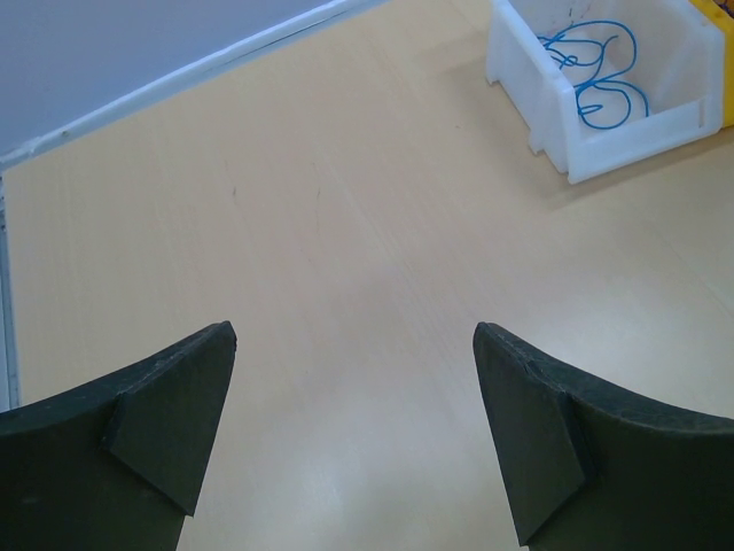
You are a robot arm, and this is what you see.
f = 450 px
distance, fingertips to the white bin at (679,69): 364 mm
